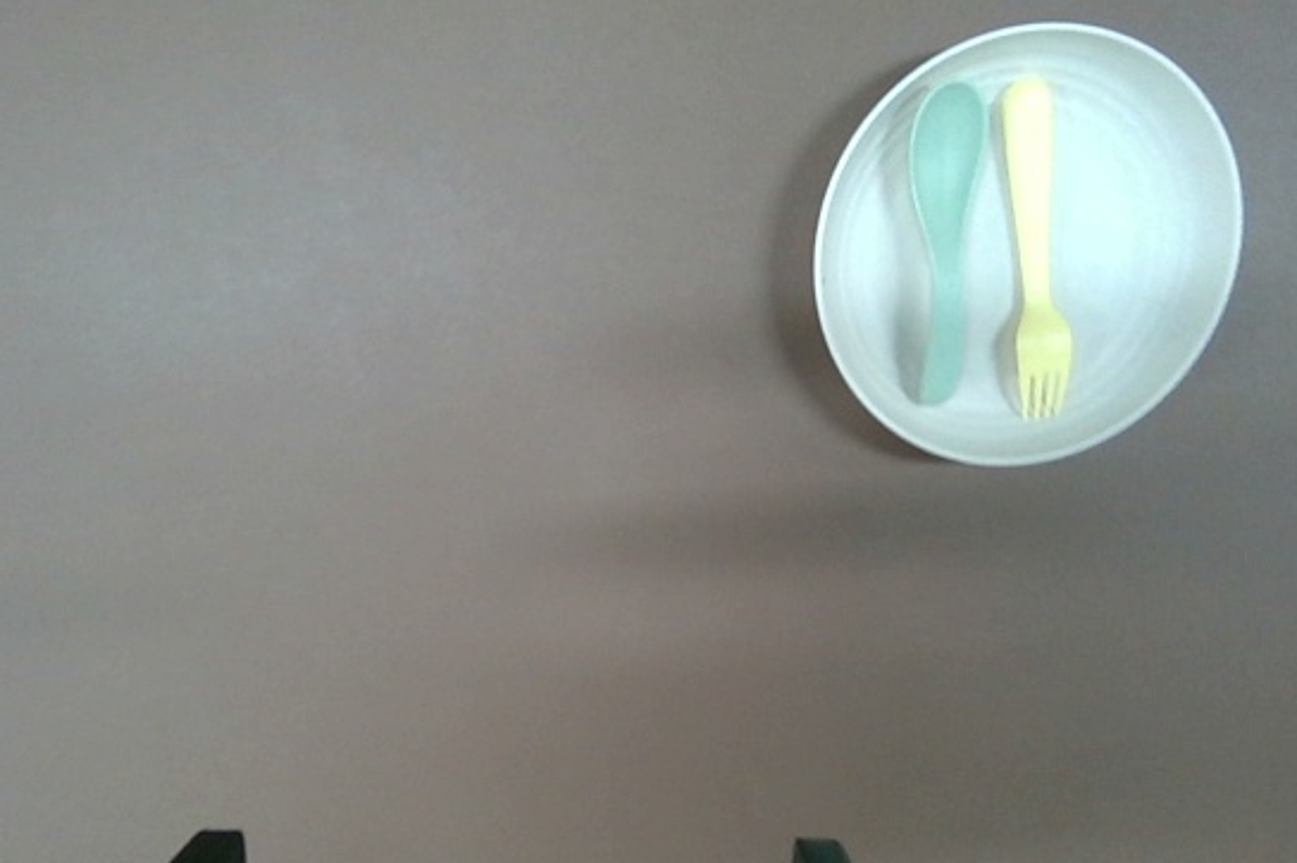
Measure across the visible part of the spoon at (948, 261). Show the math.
Actual size ≈ 14.6 cm
Opposite edges: (948, 84), (948, 396)
Apparent size = 396 − 84 = 312 px
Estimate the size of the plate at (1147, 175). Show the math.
Actual size ≈ 20.4 cm
Opposite edges: (1028, 25), (1028, 463)
Apparent size = 463 − 25 = 438 px
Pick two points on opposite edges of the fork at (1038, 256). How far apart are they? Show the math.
Actual size ≈ 16.0 cm
Opposite edges: (1027, 77), (1048, 415)
Apparent size = √((1048 − 1027)² + (415 − 77)²) = 339 px
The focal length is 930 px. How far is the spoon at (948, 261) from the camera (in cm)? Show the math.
Distance = focal length × actual size / apparent size = 930 × 14.6 / 312 = 43.5 cm
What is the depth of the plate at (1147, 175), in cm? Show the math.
Distance = focal length × actual size / apparent size = 930 × 20.4 / 438 = 43.3 cm
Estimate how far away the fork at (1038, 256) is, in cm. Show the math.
Distance = focal length × actual size / apparent size = 930 × 16.0 / 339 = 43.9 cm
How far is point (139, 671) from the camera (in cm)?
51.9
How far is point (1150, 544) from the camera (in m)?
0.493
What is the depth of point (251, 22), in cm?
43.4
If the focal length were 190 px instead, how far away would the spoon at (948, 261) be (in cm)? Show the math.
Distance = focal length × actual size / apparent size = 190 × 14.6 / 312 = 8.9 cm
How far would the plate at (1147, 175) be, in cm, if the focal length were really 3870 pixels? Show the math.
Distance = focal length × actual size / apparent size = 3870 × 20.4 / 438 = 180.2 cm
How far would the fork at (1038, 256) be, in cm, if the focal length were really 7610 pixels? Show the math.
Distance = focal length × actual size / apparent size = 7610 × 16.0 / 339 = 359.2 cm
